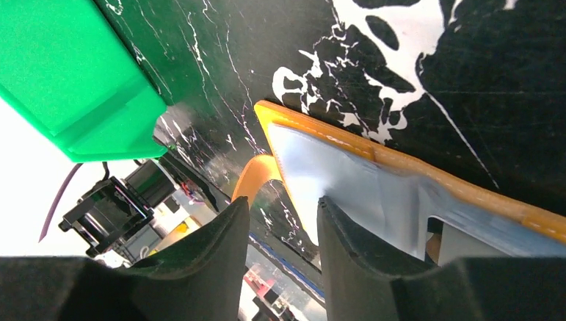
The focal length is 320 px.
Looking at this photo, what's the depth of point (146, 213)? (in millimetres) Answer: Roughly 444 mm.
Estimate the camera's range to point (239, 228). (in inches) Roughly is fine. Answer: Roughly 5 in from the viewpoint.
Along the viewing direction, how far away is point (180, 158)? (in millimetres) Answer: Looks like 406 mm.
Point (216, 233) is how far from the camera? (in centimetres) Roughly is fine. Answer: Estimated at 10 cm.
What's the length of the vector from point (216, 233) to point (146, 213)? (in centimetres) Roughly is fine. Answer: 39 cm or so.
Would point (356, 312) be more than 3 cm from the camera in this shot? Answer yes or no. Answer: Yes
